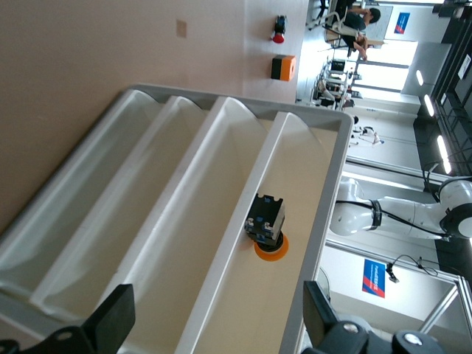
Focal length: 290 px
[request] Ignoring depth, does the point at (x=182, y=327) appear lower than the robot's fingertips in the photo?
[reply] Yes.
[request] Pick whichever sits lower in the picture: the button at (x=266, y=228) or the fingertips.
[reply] The fingertips.
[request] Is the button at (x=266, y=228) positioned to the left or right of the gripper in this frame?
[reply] Right.
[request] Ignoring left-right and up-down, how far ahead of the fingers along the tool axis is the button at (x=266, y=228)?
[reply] About 87 millimeters.
